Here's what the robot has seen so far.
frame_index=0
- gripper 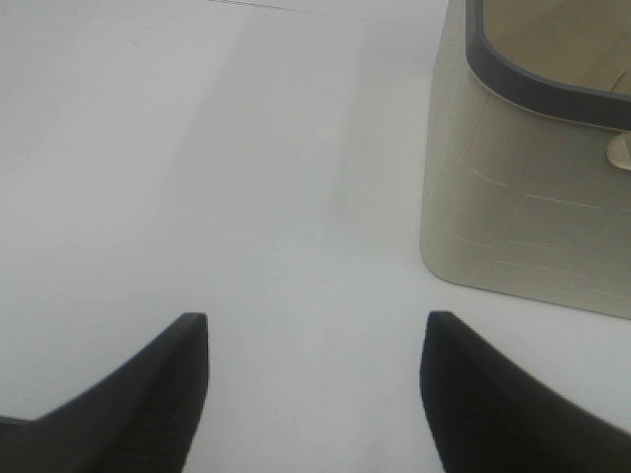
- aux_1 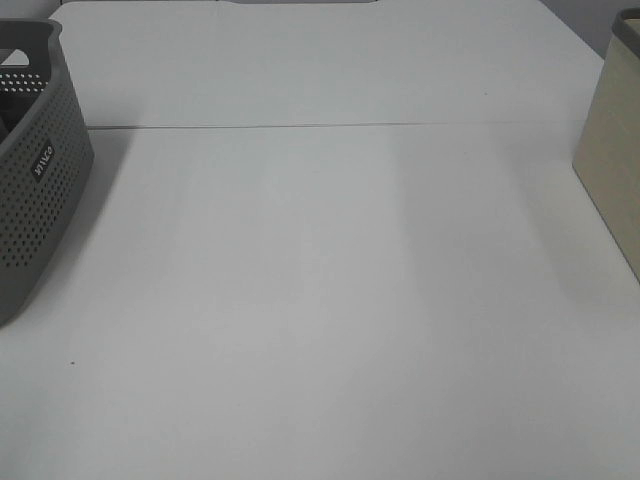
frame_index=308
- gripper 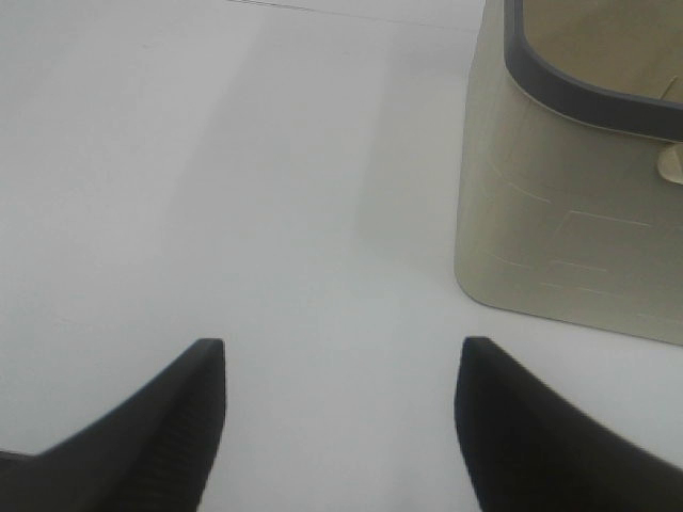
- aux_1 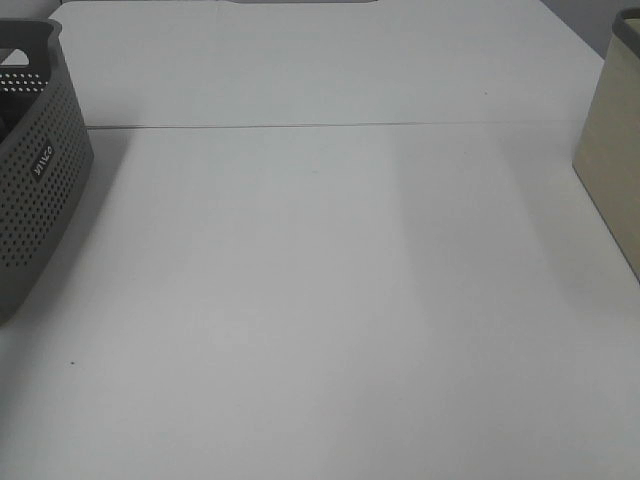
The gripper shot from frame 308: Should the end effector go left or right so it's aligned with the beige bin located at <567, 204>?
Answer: right
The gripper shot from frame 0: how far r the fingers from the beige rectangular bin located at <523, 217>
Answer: 24.1cm
